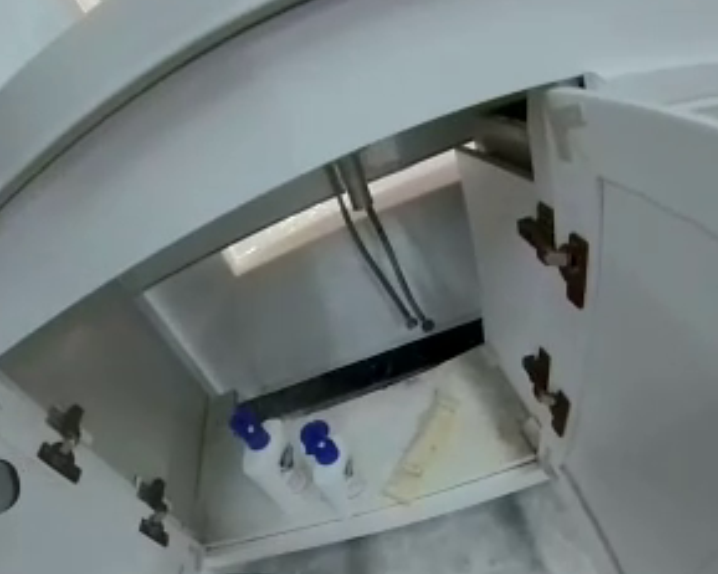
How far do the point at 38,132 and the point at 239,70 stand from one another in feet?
0.390

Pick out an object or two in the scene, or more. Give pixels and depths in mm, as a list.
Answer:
- open cabinet (286, 321): 816 mm

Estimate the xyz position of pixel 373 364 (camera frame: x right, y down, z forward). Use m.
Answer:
(0.040, 0.184, 0.916)

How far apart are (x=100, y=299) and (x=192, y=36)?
504mm

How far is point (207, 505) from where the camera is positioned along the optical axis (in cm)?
52.9

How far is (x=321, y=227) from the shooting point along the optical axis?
76.0 centimetres

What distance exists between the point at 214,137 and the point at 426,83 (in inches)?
5.16

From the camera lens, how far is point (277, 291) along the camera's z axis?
777 mm

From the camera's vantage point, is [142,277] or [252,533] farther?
[142,277]

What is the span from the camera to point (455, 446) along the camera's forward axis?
52.8cm

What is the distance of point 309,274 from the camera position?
778mm

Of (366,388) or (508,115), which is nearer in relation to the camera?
(508,115)

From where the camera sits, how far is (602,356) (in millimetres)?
309

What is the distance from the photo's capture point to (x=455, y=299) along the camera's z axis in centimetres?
89.5

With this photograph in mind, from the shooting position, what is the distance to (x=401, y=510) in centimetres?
47.7

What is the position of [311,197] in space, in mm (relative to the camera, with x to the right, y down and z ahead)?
(-78, -157, 671)

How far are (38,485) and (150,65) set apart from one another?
0.377 meters

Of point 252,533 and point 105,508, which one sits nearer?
point 105,508
